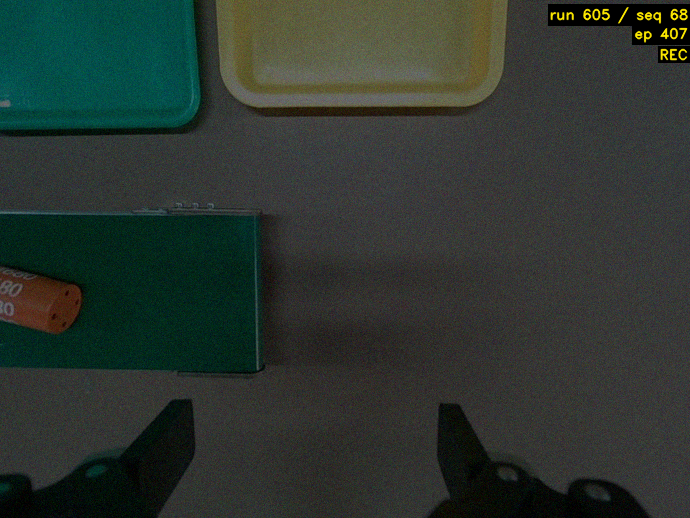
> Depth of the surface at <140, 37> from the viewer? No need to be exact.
406 millimeters
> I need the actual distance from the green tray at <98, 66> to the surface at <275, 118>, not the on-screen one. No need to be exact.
182 millimeters
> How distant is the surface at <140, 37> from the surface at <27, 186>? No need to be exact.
196 millimeters
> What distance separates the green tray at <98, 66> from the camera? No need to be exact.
411 millimeters
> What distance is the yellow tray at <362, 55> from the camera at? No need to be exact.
408 millimeters
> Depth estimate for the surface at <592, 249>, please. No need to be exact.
444 millimeters
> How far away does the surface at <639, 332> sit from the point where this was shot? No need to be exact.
461 millimeters
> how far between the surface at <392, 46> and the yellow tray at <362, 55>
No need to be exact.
31 millimeters
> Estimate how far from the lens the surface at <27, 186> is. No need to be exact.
435 millimeters
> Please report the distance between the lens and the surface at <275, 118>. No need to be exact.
420 millimeters
